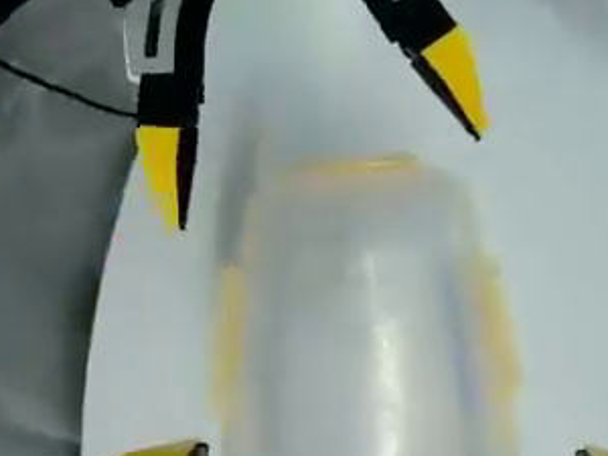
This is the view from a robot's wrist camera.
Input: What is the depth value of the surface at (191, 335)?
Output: approximately 253mm
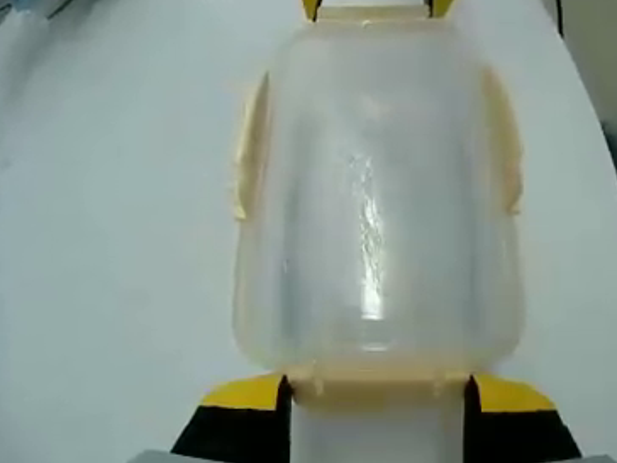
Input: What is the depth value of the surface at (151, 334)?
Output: approximately 215mm
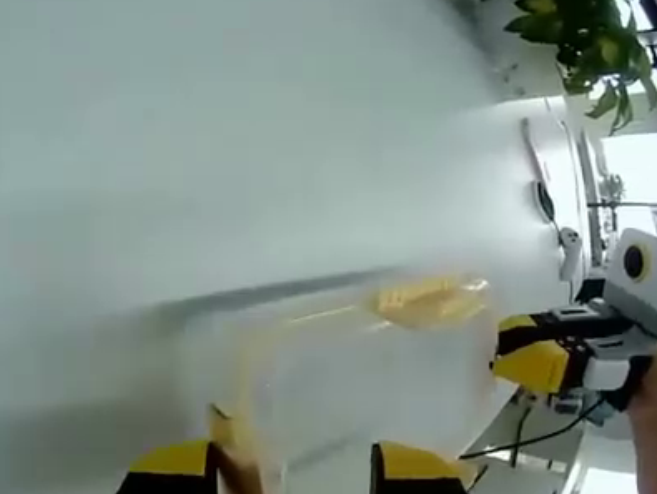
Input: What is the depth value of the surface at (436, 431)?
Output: approximately 279mm
